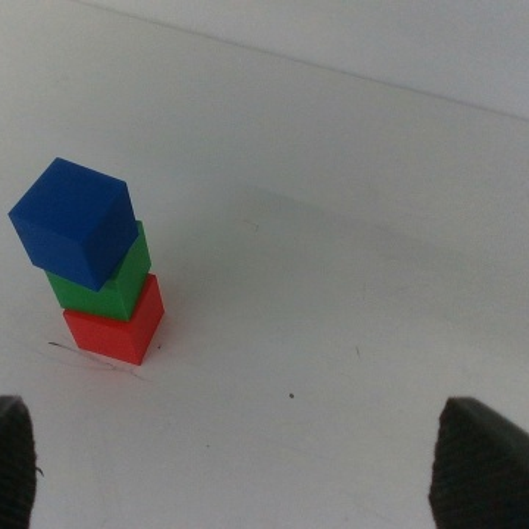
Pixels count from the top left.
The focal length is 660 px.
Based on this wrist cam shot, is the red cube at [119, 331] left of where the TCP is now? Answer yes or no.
yes
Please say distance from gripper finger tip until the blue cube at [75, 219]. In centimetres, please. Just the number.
27.1
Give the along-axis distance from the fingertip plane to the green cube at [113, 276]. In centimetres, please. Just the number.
27.8
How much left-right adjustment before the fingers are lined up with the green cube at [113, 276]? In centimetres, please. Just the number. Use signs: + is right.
-5.9
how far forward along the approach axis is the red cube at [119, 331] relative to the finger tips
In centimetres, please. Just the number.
30.4
